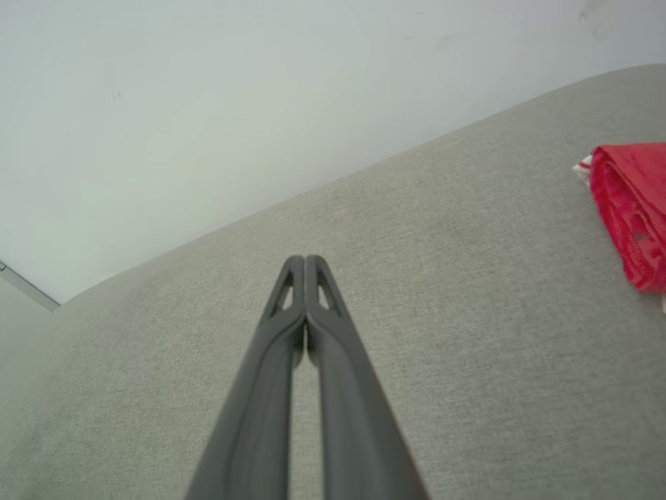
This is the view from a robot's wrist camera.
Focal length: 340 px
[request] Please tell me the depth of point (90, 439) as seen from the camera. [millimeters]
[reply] 300 mm
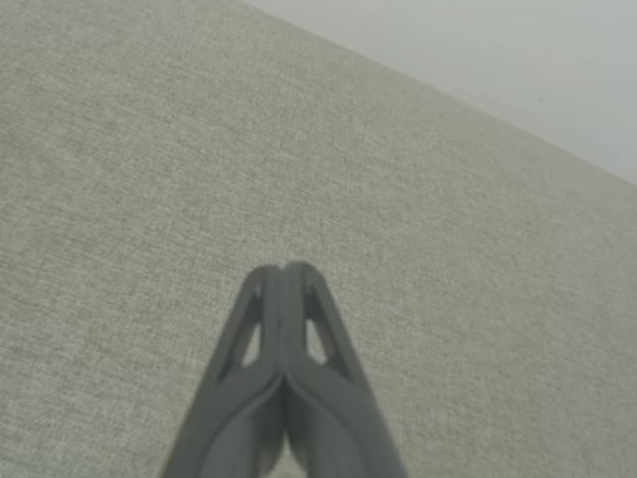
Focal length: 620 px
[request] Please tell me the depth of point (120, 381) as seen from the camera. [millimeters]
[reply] 191 mm
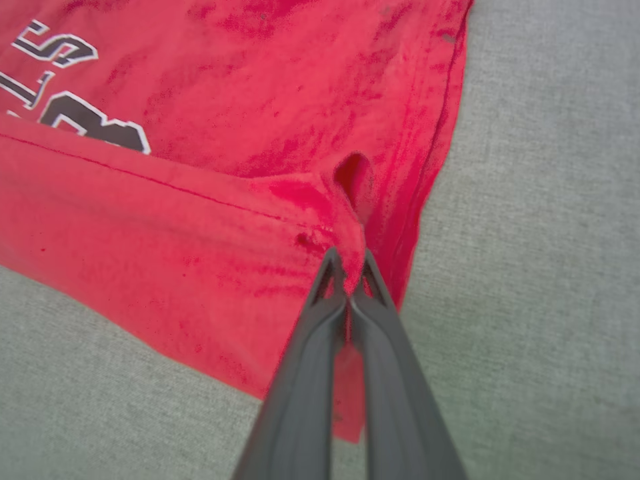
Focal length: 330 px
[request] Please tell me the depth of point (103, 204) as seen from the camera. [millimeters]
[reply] 164 mm
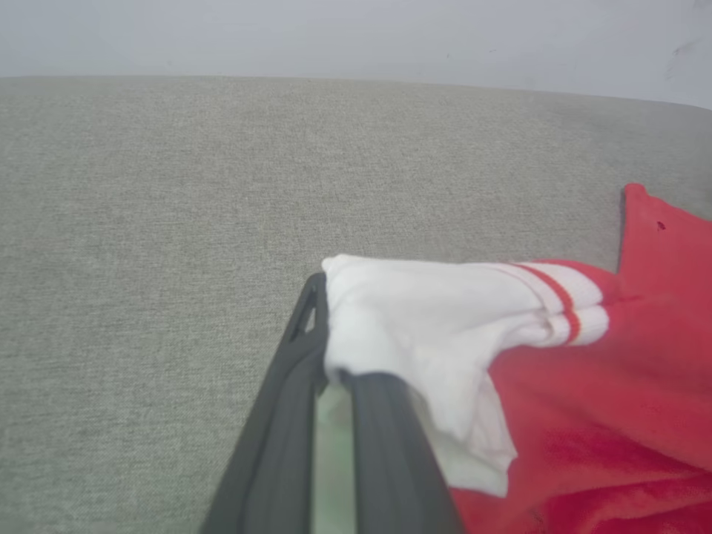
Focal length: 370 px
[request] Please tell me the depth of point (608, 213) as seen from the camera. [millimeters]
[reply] 261 mm
